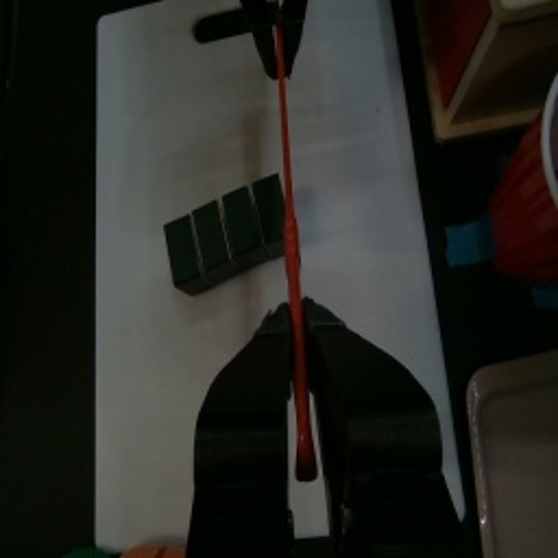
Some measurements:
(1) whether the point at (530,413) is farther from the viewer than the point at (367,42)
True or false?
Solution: false
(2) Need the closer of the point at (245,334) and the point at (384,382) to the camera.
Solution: point at (384,382)
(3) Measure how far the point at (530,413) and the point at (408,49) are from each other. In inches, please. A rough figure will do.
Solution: 9
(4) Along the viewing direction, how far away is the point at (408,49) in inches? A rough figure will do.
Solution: 11
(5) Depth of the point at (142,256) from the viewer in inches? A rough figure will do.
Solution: 12
